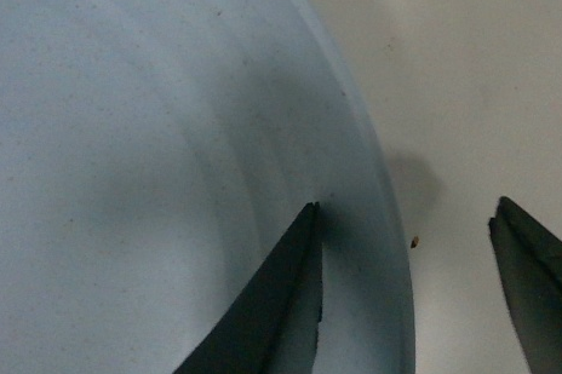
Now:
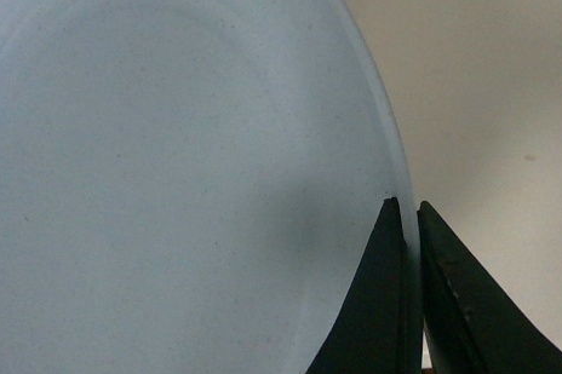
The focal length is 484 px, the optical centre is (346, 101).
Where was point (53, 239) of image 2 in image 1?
out of view
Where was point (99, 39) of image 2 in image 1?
out of view
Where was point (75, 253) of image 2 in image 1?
out of view
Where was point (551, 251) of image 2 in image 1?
out of view
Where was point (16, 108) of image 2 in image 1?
out of view
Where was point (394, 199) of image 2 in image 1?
on the gripper
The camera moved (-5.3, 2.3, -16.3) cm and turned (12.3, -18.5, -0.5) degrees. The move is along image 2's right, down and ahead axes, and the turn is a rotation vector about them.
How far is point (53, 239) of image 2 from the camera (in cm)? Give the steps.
Match in image 1: out of view, so can't triangulate
Depth: about 15.1 cm
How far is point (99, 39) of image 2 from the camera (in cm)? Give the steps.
Match in image 1: out of view, so can't triangulate
Depth: about 15.1 cm
